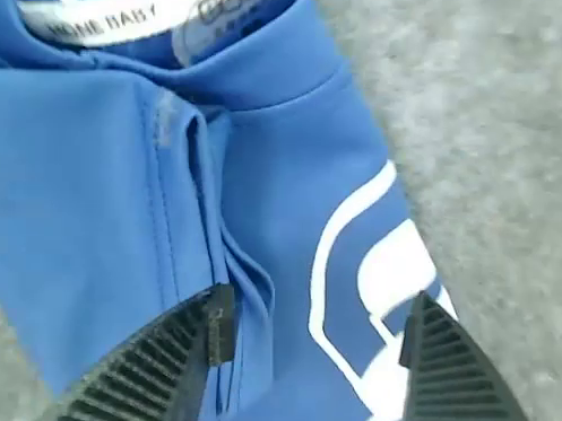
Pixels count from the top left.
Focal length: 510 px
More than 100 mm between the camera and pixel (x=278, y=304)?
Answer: yes
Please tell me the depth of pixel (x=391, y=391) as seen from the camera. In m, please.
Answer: 0.186 m
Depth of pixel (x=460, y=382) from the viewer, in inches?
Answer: 3.8 in
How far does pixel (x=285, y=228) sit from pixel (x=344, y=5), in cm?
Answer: 6.9 cm
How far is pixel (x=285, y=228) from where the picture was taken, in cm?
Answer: 16.3 cm
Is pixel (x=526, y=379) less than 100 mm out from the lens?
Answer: no
